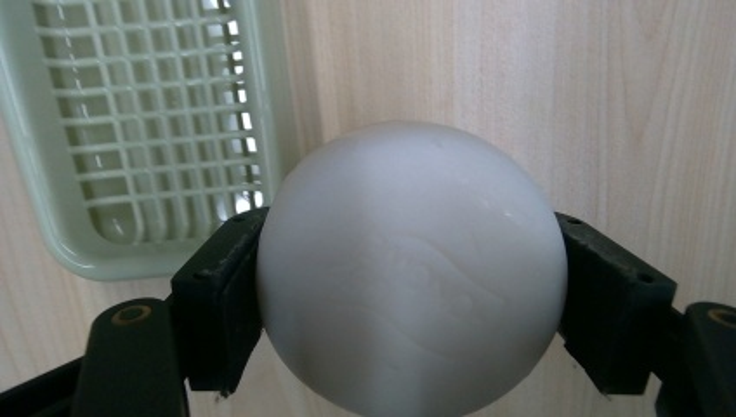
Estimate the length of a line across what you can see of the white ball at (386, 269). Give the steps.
Actual span ≈ 6.1 cm
Opposite edges: (259, 269), (565, 269)
Span in pixels = 565 − 259 = 306 px
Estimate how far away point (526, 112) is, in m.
0.155
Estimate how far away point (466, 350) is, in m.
0.071
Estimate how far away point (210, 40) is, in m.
0.131
